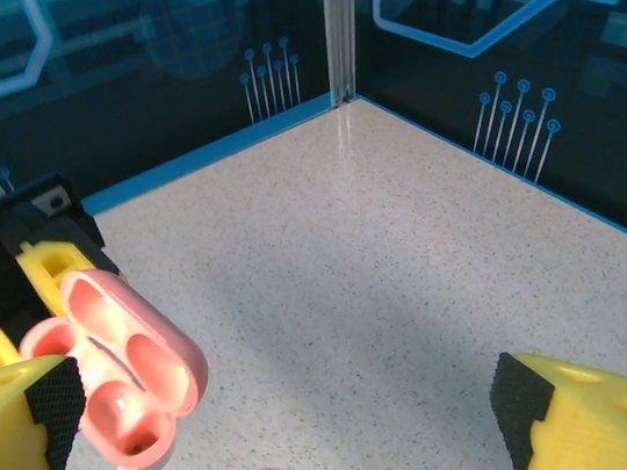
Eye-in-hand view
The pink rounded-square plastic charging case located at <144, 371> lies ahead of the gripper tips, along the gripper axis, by 0.035 metres.
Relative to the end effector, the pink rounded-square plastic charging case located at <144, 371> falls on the left.
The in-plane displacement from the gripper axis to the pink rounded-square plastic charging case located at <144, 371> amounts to 0.043 metres to the left and 0.035 metres down.
